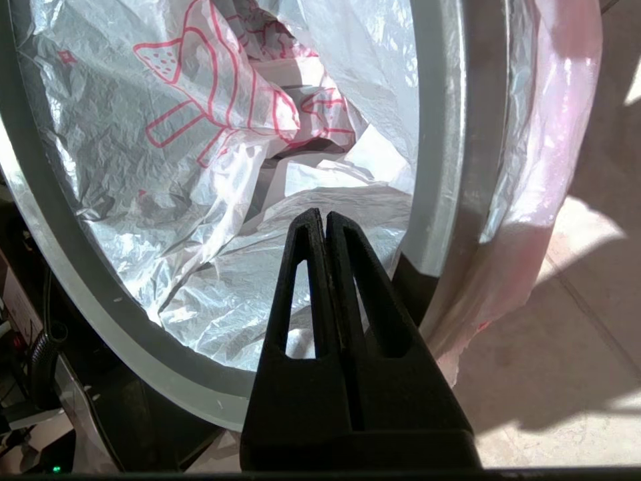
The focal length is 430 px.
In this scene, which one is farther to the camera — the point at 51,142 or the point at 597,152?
the point at 597,152

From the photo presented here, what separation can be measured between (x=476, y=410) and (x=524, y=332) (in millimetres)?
107

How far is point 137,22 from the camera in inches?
8.41

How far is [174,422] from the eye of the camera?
502mm

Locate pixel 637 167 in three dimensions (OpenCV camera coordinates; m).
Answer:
(0.207, -0.048, 0.294)

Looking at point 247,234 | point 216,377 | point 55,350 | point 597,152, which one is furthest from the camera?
point 55,350

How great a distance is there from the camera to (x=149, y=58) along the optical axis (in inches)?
8.87

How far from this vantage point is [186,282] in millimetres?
216

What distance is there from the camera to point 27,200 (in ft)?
0.734

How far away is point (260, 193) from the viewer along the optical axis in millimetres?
249

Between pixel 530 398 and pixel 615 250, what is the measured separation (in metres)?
0.157

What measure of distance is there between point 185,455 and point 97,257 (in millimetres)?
397

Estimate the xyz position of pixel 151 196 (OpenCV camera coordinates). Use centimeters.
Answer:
(-9.8, -2.6, 24.2)

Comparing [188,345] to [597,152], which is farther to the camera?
[597,152]

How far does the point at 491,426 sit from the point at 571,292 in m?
0.168

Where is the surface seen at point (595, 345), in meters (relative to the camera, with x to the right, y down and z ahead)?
(0.214, 0.082, 0.347)

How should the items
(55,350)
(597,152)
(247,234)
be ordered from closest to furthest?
(247,234) < (597,152) < (55,350)

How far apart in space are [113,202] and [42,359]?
26.6cm

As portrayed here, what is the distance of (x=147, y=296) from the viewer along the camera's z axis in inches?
8.65

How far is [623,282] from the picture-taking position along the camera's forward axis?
32.2 cm

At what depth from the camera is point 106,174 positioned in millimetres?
239

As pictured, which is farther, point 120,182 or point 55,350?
point 55,350

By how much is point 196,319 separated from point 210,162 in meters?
0.096
